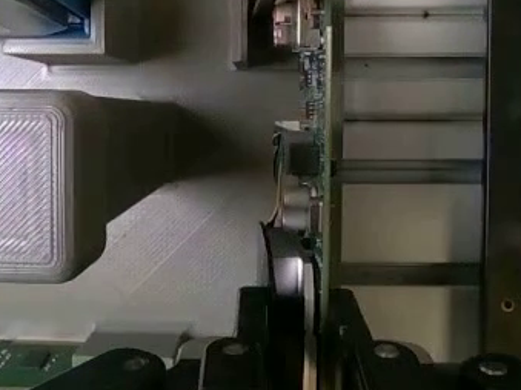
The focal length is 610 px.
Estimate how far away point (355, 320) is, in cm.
12.7
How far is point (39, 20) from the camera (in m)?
0.186
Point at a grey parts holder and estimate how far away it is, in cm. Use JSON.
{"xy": [14, 175], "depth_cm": 8.8}
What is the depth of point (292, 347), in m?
0.142
